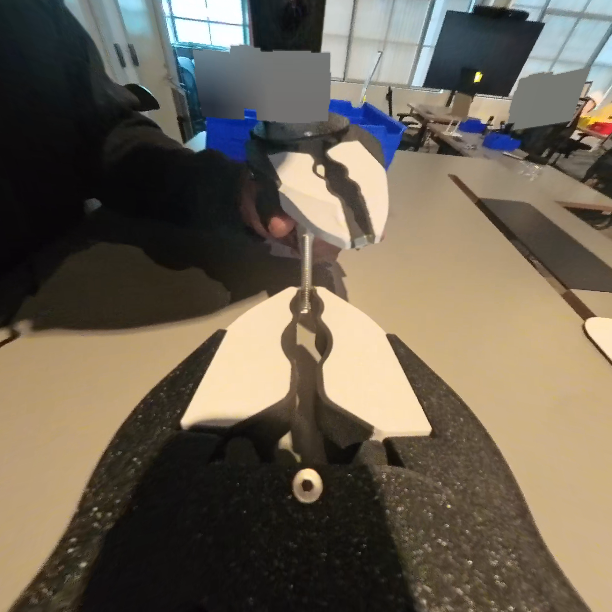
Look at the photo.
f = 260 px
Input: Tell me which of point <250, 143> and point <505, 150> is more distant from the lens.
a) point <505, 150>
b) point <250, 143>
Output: a
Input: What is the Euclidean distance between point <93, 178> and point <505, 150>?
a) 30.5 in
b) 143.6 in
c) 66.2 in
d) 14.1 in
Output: b
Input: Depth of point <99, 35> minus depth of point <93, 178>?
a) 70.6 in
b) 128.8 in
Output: a
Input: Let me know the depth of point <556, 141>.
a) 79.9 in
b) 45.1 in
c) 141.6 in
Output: c
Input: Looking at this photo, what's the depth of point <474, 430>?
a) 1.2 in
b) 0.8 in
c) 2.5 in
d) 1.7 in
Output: c
